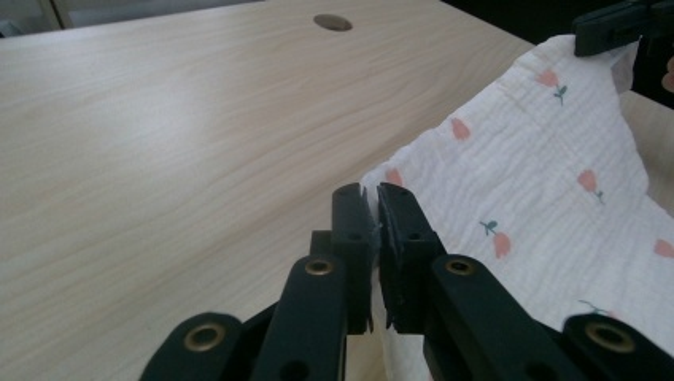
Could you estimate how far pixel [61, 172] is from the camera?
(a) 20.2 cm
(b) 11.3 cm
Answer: a
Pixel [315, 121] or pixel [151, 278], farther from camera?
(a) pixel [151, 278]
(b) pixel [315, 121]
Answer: b
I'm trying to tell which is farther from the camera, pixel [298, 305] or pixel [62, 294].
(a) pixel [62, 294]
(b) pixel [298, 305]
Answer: a
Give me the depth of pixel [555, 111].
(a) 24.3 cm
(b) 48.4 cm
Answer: a
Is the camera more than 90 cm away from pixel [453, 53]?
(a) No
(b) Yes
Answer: a
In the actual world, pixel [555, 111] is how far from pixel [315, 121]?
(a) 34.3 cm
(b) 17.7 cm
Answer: b
